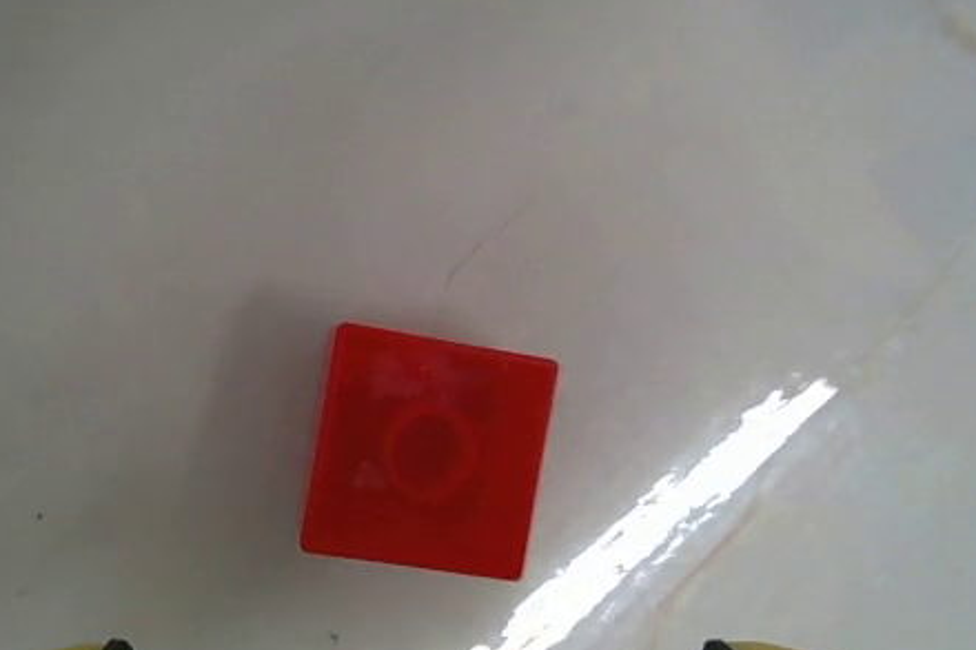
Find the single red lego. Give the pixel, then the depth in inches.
x=429, y=451, 5 inches

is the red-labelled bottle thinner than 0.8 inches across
I don't see the red-labelled bottle anywhere in the frame.

